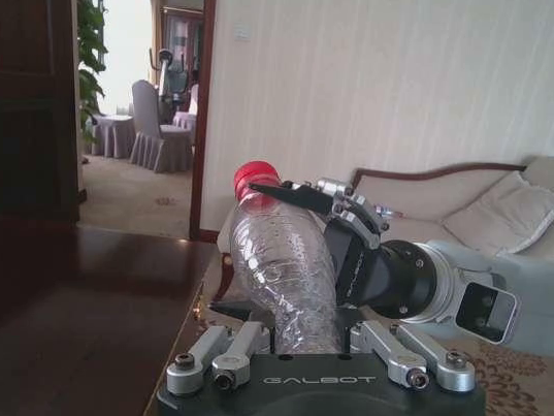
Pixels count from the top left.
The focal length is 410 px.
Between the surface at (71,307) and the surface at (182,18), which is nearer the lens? The surface at (71,307).
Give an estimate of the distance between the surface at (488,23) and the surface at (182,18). Approx. 3.86 m.
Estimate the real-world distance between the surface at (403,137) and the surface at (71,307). Approx. 2.32 m.
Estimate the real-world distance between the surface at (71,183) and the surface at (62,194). Approx. 0.11 m.
